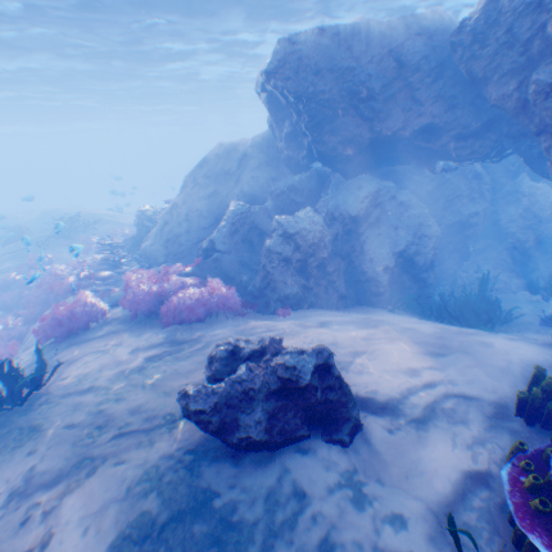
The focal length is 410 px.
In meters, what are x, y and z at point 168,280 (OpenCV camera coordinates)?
(-2.61, 0.04, 10.51)

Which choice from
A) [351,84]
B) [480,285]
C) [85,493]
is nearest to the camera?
[85,493]

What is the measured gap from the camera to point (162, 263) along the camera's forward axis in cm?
1460

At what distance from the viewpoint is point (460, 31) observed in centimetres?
862

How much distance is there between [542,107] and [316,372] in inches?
263

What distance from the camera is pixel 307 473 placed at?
15.4 ft

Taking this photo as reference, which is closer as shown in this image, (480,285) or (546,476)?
(546,476)

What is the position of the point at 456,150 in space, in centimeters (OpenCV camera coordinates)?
(486, -338, 1038)

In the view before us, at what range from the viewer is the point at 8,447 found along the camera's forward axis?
6.17 metres

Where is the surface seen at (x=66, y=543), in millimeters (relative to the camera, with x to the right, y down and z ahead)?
(-2032, 2586, 4531)

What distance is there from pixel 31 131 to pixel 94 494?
69.8 m

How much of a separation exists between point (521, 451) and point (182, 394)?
12.5ft

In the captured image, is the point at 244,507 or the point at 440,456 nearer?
the point at 244,507

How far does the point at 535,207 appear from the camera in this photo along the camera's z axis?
15.7 m

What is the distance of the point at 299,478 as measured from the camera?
183 inches

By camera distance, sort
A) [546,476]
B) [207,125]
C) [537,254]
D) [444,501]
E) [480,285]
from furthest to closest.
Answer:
[207,125] → [537,254] → [480,285] → [444,501] → [546,476]

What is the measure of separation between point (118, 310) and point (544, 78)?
11031 millimetres

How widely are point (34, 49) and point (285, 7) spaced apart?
14910 millimetres

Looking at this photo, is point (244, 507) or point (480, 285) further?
point (480, 285)

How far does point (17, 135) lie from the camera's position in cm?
6504

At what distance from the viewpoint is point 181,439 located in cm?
528

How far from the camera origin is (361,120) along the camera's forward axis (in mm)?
10213

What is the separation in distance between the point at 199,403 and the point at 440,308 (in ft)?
30.9
